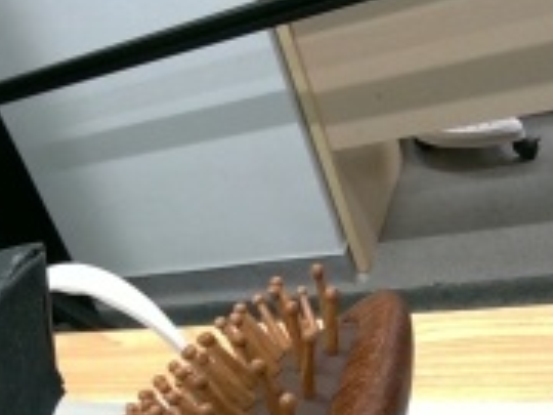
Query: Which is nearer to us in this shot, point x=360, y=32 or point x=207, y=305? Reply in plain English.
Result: Closer: point x=360, y=32
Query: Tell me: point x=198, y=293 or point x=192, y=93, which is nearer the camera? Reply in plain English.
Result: The closer one is point x=192, y=93.
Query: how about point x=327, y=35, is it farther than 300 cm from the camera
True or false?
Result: false
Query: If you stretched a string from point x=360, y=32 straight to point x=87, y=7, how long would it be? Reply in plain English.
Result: The distance is about 57 cm.
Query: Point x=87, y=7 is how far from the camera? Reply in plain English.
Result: Roughly 141 cm from the viewpoint.
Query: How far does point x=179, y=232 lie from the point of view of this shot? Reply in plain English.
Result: The camera is 168 cm from point x=179, y=232.
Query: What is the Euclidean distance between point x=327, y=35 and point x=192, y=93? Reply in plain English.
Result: Looks like 33 cm.
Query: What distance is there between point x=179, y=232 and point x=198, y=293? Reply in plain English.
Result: It comes to 19 cm.
